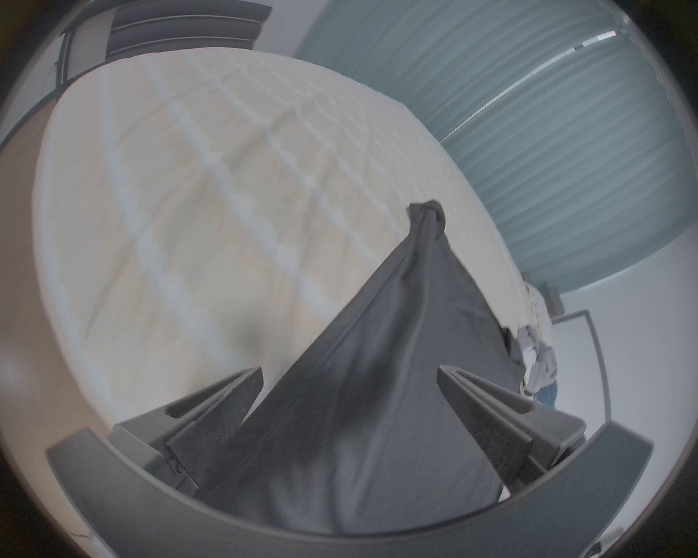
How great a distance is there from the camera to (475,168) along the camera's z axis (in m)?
1.087

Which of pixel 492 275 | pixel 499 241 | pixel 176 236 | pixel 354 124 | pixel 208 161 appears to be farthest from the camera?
pixel 499 241

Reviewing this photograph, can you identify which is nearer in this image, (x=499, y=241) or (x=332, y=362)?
(x=332, y=362)

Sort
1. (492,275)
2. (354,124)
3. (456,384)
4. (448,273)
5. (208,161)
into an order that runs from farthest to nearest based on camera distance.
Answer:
(492,275), (354,124), (448,273), (208,161), (456,384)

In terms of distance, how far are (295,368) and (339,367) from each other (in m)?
0.030

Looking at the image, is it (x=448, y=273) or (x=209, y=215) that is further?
(x=448, y=273)

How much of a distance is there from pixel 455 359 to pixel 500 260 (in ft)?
2.139

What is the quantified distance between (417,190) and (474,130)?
4.195 ft

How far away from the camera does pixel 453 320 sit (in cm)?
22.8

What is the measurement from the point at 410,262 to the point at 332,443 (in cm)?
18.5

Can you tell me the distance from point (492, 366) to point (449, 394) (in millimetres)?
316

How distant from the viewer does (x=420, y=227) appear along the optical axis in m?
0.251

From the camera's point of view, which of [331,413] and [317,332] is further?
[317,332]

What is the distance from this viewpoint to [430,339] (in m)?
0.187

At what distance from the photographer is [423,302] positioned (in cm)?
19.1

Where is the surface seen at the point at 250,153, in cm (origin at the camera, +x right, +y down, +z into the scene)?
(-9.1, -11.7, 14.4)

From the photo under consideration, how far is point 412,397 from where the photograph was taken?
14.9 cm

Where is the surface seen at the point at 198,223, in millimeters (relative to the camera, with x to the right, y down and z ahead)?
(-100, -37, 103)

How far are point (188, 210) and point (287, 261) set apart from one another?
8.1 centimetres

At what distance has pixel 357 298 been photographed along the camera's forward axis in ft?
0.519

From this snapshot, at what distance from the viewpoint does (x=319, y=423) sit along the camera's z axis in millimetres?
99

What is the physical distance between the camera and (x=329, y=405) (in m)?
0.107

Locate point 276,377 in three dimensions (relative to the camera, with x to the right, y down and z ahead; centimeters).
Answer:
(-4.4, 6.1, 10.3)
